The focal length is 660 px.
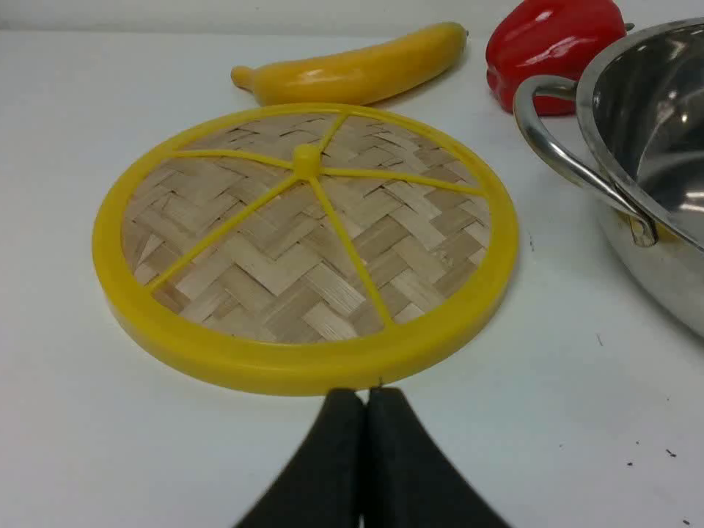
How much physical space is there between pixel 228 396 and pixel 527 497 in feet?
0.41

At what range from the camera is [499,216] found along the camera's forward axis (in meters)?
0.35

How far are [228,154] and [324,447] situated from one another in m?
0.30

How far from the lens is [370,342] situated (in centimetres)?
28.1

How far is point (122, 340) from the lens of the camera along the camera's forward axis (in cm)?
30.4

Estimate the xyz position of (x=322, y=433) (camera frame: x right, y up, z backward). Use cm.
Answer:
(-0.4, -2.5, -9.6)

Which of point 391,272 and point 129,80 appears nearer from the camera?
point 391,272

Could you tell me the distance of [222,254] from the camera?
0.32 meters

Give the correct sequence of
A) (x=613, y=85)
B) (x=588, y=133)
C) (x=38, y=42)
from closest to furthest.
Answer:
(x=588, y=133), (x=613, y=85), (x=38, y=42)

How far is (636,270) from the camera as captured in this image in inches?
11.87

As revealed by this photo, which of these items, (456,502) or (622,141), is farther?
(622,141)

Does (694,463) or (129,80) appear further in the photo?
(129,80)

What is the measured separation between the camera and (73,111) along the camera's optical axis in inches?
18.48

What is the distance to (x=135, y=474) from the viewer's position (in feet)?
0.83

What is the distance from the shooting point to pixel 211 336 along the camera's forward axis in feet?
0.92

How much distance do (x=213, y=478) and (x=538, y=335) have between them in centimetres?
15.7

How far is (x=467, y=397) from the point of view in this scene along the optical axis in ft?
0.92

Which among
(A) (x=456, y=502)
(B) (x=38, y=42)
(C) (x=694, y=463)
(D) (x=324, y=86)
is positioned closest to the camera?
(A) (x=456, y=502)

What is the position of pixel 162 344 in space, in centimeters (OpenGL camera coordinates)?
(-8.0, -3.4, -28.0)

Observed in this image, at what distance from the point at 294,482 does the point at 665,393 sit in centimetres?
24.5

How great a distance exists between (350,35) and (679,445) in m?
0.43

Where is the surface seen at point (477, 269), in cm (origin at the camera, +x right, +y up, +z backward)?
(6.0, -0.3, -31.6)

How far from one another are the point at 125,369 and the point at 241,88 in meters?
0.27
